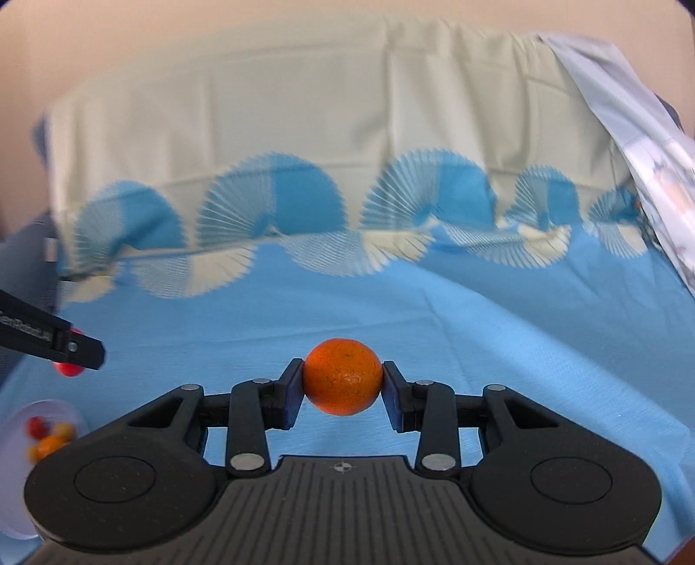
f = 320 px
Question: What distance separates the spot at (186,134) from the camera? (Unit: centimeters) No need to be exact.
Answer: The camera is 47 centimeters from the spot at (186,134).

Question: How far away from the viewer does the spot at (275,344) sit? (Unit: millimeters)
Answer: Maybe 384 millimeters.

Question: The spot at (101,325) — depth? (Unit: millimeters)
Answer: Its depth is about 416 millimeters.

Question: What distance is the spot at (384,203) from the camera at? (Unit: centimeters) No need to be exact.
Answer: 56 centimeters, roughly.

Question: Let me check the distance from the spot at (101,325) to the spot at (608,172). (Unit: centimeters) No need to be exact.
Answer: Approximately 112 centimeters.

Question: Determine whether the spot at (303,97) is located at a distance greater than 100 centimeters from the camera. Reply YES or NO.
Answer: NO

